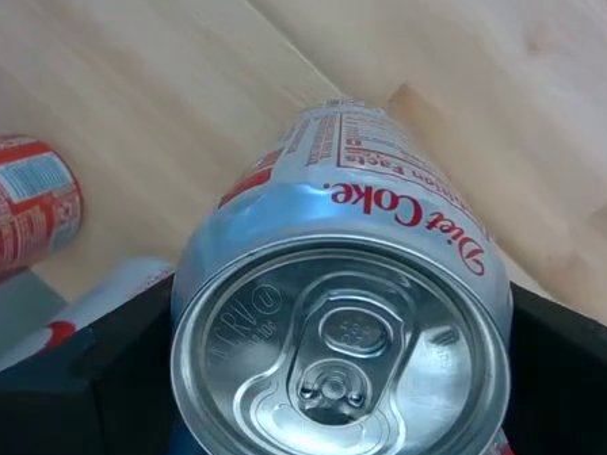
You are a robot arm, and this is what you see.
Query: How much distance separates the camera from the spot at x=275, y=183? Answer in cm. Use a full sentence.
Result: The spot at x=275, y=183 lies at roughly 8 cm from the camera.
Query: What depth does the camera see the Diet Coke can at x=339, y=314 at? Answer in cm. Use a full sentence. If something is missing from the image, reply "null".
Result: Measured from the camera, the Diet Coke can at x=339, y=314 is 7 cm away.
